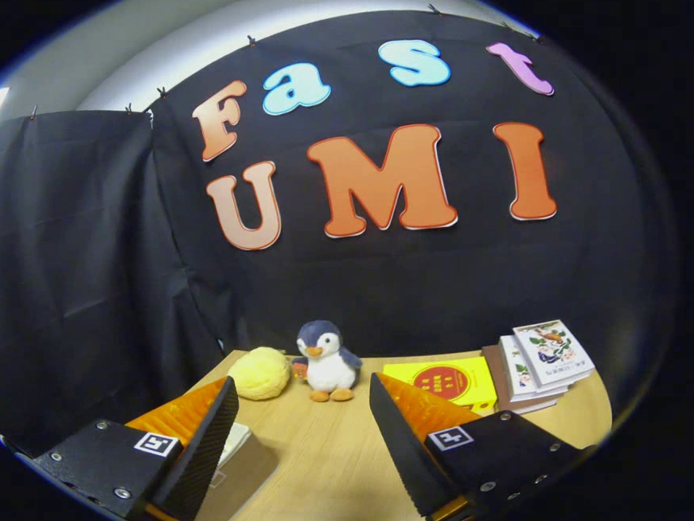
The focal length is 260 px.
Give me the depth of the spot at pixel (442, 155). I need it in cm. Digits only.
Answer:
58.1
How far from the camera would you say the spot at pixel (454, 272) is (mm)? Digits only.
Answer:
657
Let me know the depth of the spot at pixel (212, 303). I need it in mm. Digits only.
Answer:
1015
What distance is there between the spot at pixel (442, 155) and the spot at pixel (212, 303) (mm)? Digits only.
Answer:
1066
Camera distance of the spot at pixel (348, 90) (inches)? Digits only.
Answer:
23.4
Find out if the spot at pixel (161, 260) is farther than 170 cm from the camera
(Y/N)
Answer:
N
